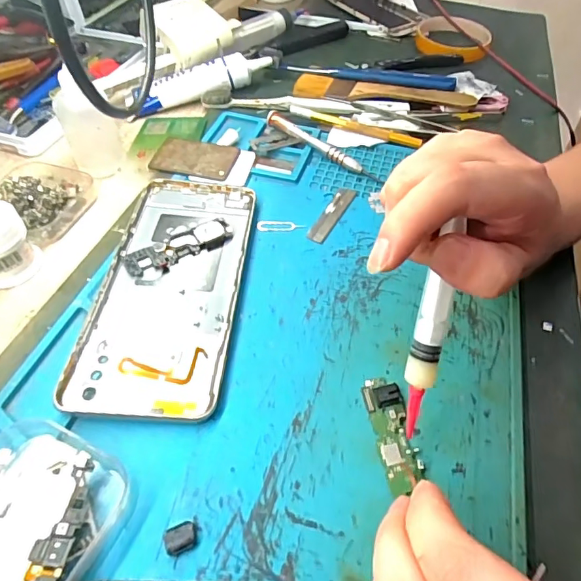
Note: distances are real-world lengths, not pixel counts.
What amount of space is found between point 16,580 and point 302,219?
22.2cm

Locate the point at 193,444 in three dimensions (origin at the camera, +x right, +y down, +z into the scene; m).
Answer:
(-0.044, 0.069, 0.236)

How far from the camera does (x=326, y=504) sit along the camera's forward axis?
0.219m

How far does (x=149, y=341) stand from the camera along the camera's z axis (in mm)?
264

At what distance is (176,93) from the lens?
0.405 m

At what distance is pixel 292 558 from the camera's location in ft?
0.683

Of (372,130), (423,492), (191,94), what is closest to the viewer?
(423,492)

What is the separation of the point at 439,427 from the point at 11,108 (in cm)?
41.9

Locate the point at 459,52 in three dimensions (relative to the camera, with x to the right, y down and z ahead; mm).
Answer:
(178, -249, 444)

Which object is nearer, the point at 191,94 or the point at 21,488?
the point at 21,488

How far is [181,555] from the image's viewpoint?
0.211 meters

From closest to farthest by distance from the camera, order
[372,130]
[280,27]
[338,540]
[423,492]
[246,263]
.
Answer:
[423,492]
[338,540]
[246,263]
[372,130]
[280,27]

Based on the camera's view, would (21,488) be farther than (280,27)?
No

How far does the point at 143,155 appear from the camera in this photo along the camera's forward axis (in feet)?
1.183

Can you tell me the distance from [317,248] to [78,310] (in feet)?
0.471

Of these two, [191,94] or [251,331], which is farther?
[191,94]

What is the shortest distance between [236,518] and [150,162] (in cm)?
24.7

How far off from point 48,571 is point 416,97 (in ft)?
1.289

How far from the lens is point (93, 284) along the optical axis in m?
0.288

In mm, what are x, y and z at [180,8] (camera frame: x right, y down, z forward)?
(-101, -260, 404)

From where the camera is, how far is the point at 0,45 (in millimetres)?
411

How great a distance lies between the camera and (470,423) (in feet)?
0.773

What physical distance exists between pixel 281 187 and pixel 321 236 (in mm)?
57
